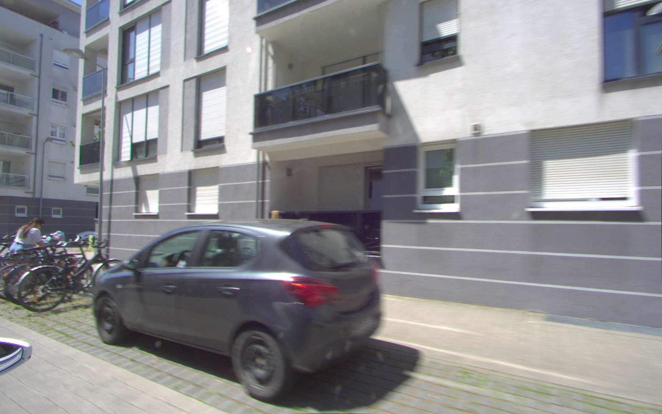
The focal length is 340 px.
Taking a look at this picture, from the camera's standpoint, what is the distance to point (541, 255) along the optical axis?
5644mm

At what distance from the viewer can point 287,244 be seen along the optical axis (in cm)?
299

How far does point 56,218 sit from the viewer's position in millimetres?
26392

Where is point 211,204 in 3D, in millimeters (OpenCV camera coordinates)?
(-3619, -273, 10238)

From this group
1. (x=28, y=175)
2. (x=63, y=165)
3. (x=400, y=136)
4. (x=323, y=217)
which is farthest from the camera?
(x=63, y=165)

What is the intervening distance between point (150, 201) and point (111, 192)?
8.00ft

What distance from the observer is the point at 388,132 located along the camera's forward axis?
23.1 ft

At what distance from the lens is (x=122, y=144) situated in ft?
42.9

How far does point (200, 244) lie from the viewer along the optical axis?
3481 millimetres

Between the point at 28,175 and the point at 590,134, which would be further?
the point at 28,175

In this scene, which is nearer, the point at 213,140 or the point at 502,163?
the point at 502,163

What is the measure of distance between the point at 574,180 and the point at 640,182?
0.82 metres

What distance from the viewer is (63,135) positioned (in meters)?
27.1

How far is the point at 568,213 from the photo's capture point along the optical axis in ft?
17.9

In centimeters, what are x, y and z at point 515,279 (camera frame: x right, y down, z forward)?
(317, 110, 581)

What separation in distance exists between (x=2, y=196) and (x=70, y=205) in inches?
157

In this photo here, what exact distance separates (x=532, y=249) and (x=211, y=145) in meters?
8.81

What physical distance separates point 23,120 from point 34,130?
2515mm

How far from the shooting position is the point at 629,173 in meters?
5.24

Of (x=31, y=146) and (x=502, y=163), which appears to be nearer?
(x=502, y=163)

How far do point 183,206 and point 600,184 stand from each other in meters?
10.4

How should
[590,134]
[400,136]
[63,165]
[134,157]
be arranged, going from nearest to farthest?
[590,134], [400,136], [134,157], [63,165]

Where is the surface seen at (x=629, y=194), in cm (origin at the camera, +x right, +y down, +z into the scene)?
(459, -29, 522)
